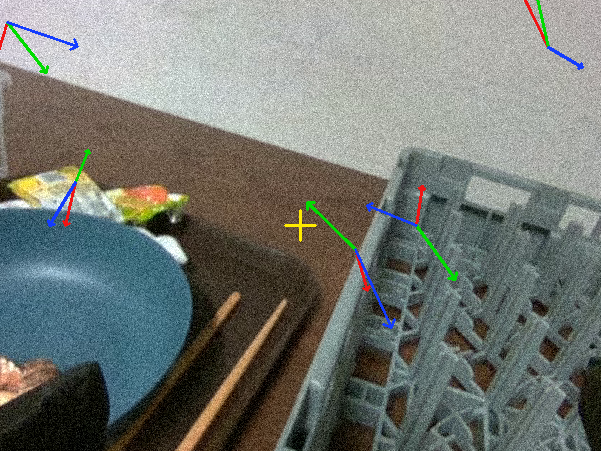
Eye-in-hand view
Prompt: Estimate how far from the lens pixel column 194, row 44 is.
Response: roughly 63.4 cm

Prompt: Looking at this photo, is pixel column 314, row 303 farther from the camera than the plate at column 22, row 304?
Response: yes

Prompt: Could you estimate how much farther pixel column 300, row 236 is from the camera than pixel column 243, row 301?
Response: roughly 10.3 cm

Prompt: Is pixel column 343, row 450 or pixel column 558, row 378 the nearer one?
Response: pixel column 343, row 450

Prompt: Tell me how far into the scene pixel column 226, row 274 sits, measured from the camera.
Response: roughly 39.0 cm

